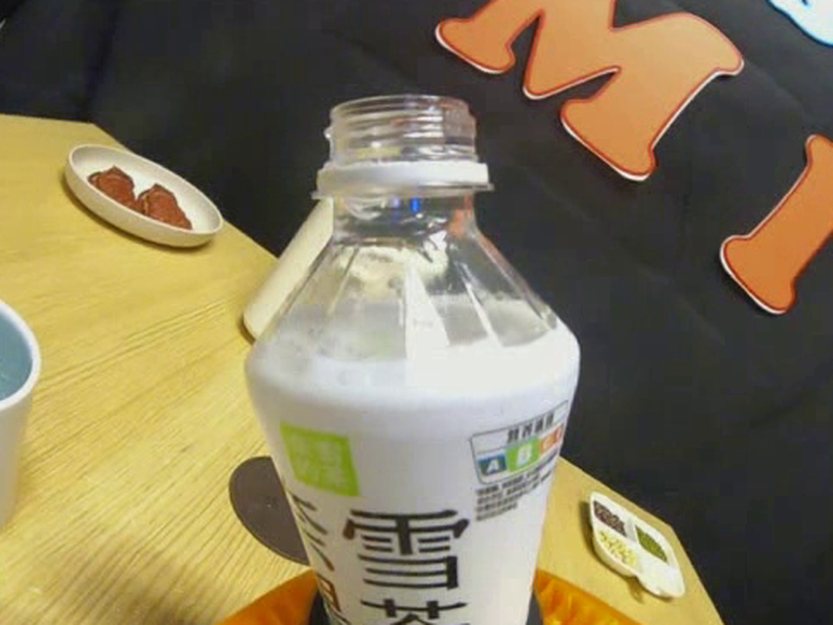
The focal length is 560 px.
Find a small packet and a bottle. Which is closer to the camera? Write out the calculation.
Small packet: at (636, 545), depth ≈ 58.4 cm
Bottle: at (418, 455), depth ≈ 7.8 cm
Comparison: 7.8 < 58.4
Answer: bottle
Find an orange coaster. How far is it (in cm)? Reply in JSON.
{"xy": [265, 509], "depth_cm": 32.5}
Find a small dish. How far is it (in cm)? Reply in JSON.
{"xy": [143, 194], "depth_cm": 64.0}
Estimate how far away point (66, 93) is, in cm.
75.4
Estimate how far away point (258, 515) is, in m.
0.315
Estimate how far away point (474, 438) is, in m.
0.079
